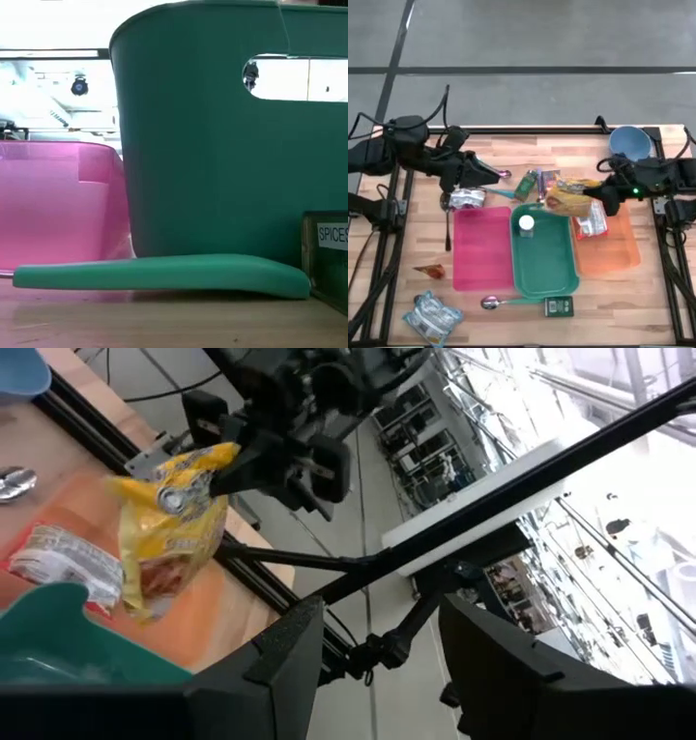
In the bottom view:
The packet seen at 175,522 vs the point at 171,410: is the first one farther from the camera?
No.
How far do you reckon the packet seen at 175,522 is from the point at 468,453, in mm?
5539 mm.
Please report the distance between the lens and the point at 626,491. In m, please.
4.073 m.
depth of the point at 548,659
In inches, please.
2.6 in.
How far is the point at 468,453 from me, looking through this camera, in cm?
527.6 cm.
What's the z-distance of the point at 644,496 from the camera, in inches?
154.5 in.
